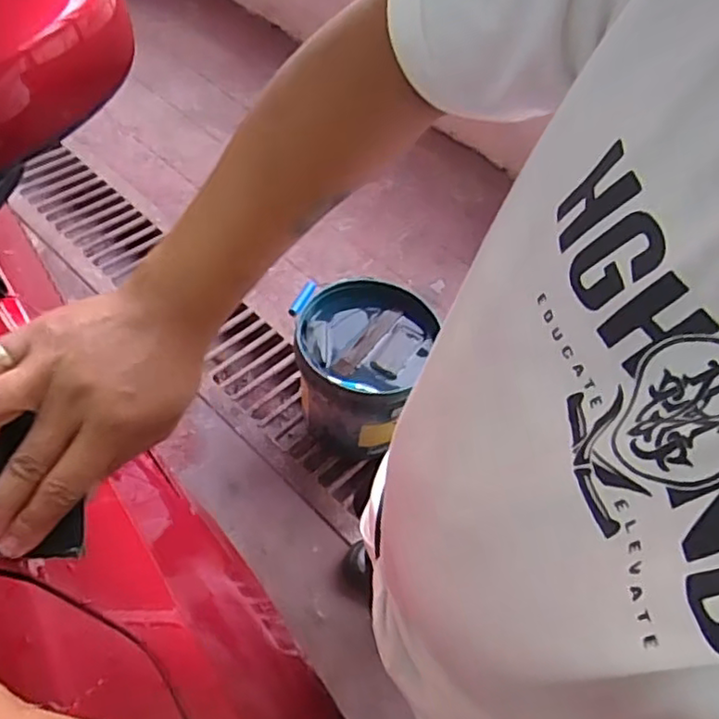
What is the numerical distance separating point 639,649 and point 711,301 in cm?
12.8

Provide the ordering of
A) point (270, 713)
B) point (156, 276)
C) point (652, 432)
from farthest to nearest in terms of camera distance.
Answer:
point (270, 713), point (156, 276), point (652, 432)

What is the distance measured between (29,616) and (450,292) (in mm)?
1683

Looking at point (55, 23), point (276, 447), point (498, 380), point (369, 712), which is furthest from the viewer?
point (276, 447)

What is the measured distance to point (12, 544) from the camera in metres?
0.349

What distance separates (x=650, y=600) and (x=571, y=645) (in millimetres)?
50

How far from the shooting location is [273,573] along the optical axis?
1354 mm

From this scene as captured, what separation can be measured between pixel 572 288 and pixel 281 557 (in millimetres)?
1208

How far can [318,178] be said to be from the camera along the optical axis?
1.353ft

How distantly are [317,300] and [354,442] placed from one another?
0.332m

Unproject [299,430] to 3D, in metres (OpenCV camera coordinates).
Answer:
(-0.153, 0.182, 1.639)

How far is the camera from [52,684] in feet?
1.091

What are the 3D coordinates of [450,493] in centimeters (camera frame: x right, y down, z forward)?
(5.0, 7.4, 35.3)

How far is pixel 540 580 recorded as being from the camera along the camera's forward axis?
28.7cm

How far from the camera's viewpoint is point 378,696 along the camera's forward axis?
50.25 inches

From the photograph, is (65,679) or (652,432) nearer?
(652,432)

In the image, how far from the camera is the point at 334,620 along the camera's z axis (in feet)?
4.386

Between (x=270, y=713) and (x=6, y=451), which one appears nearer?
(x=6, y=451)

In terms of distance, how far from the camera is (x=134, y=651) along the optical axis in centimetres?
38.9

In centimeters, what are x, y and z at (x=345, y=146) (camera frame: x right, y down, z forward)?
(-0.9, -13.6, 40.9)

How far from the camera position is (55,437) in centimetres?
35.7

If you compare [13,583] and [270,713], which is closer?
[13,583]

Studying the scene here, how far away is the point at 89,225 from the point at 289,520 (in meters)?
1.143
